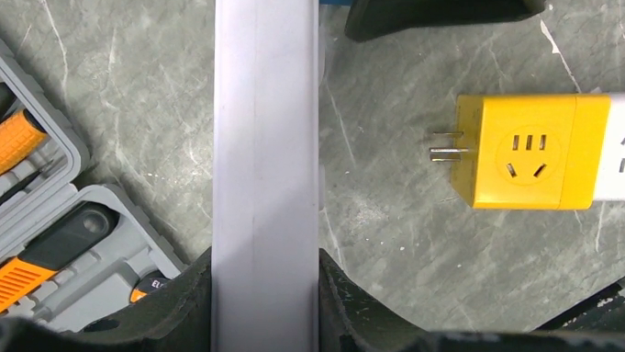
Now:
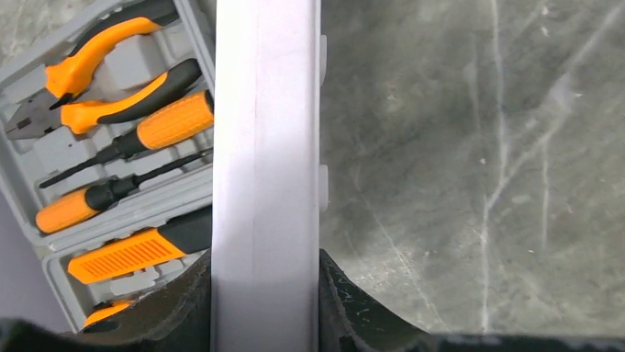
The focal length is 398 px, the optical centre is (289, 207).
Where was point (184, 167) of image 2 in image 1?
[26, 188]
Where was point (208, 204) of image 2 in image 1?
[62, 214]
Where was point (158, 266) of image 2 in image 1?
[31, 293]
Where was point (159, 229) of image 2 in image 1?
[19, 256]
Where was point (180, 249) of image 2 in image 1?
[48, 268]
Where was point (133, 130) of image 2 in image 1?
out of view
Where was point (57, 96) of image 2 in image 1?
out of view
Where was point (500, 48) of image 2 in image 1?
hidden
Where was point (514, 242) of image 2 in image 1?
[331, 168]
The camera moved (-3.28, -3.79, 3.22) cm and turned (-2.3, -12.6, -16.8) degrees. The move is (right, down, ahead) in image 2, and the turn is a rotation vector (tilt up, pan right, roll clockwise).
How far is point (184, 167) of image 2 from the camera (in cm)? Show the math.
Match in image 1: (26, 188)
Lens distortion: small
Corrected for the turn = (26, 188) rotated by (2.3, 12.6, 16.8) degrees = (152, 119)
Shift in y = 119 − 167 = -48 px
Pixels from centre = 119 − 207 = -88 px
Depth = (focal length × move down − pixels from centre × move ahead) ÷ shift = (398 × (-3.79) − (-88) × 3.22) ÷ (-48) = (-1508.42 − (-283.36)) ÷ (-48) = -1225.06 ÷ (-48) = 25.5 cm
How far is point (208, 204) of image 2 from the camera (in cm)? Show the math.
Match in image 1: (62, 214)
Lens distortion: small
Corrected for the turn = (62, 214) rotated by (2.3, 12.6, 16.8) degrees = (174, 150)
Shift in y = 150 − 204 = -54 px
Pixels from centre = 150 − 207 = -57 px
Depth = (focal length × move down − pixels from centre × move ahead) ÷ shift = (398 × (-3.79) − (-57) × 3.22) ÷ (-54) = (-1508.42 − (-183.54)) ÷ (-54) = -1324.88 ÷ (-54) = 24.5 cm
